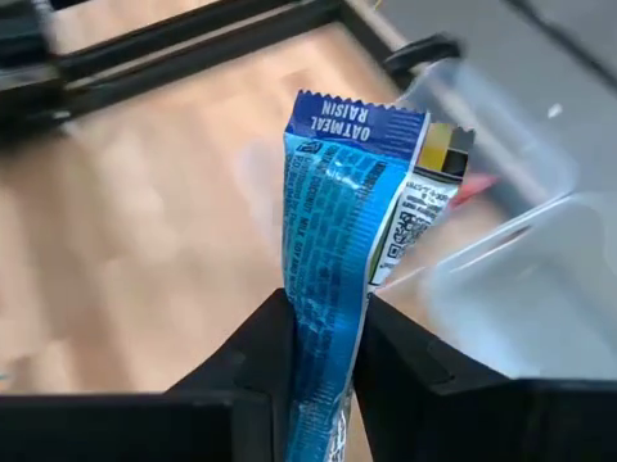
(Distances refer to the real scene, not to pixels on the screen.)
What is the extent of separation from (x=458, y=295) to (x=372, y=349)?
264 millimetres

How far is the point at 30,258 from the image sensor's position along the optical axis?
1.110 ft

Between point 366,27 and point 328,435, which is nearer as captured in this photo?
point 328,435

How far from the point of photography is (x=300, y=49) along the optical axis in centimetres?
45.5

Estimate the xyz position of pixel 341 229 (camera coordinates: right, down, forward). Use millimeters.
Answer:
(6, 0, 81)

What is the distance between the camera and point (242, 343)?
0.07 meters

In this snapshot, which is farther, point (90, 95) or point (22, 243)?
point (90, 95)

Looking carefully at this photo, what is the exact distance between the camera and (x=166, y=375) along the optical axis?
0.30 m

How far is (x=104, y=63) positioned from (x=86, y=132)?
0.274ft

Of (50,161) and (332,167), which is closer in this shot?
(332,167)

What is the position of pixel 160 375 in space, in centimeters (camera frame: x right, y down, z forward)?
(-10.9, 10.6, 29.7)

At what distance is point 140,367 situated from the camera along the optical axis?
0.981 feet

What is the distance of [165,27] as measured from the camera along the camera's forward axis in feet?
1.46

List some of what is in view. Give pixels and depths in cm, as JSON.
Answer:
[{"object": "blue bar", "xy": [337, 220], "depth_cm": 8.1}]

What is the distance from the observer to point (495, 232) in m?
0.27

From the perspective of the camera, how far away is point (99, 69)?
0.42m

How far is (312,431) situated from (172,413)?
0.06m

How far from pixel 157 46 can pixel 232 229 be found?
0.783ft
